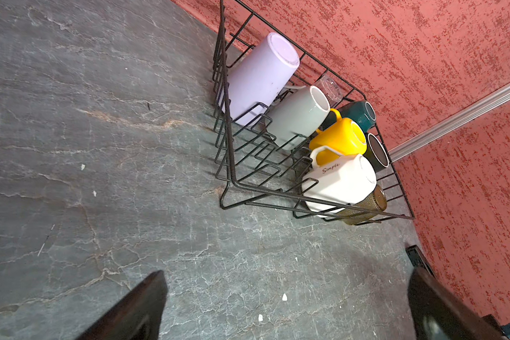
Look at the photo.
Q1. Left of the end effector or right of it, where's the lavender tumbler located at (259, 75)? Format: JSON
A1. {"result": "left"}

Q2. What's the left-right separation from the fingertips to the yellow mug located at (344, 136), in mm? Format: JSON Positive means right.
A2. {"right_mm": 116}

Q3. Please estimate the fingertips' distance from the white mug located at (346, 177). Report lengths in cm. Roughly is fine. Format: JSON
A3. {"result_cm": 31}

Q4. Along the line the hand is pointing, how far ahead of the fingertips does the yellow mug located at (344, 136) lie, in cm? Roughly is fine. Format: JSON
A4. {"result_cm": 37}

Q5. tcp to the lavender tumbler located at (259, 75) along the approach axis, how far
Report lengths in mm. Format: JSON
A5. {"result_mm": 298}

